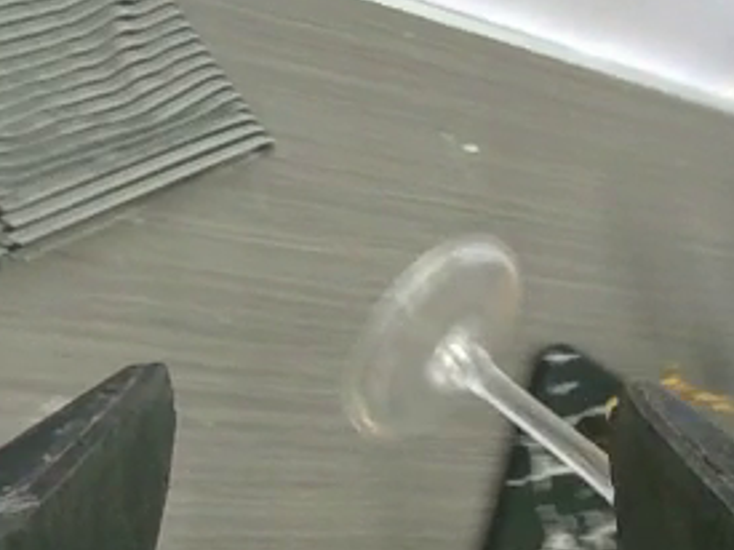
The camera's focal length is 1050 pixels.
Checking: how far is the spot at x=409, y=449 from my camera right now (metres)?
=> 0.63m
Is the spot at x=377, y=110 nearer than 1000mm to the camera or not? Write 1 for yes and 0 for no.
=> 1
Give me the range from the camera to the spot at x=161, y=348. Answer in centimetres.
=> 58cm
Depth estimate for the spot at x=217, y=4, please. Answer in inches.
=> 27in
